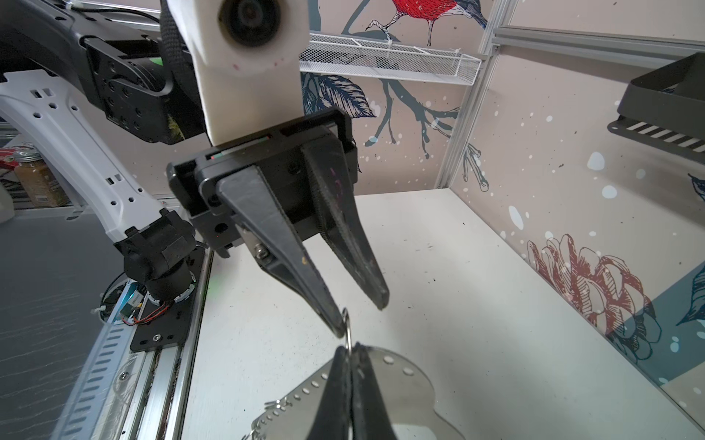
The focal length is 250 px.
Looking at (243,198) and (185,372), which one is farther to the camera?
(185,372)

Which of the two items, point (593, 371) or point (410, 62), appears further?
point (410, 62)

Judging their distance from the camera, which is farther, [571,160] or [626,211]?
[571,160]

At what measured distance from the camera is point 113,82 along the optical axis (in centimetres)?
19.0

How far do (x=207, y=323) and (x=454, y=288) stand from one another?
468mm

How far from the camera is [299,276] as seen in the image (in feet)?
0.338

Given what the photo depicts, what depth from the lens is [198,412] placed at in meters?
0.322

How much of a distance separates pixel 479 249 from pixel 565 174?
9.32 inches

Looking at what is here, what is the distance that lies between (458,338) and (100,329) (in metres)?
0.583

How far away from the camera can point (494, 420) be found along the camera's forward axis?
1.143ft

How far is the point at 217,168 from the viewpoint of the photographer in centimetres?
12.1

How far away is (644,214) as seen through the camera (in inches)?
17.23

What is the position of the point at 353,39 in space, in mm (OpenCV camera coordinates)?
(4, -372, 556)

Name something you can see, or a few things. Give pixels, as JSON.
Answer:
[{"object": "small ring", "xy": [348, 331]}]

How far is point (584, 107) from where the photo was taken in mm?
506

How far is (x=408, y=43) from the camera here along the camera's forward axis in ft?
2.049

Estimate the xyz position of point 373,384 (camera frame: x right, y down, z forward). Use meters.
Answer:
(0.006, 0.046, 0.073)

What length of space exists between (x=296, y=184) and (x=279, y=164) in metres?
0.018
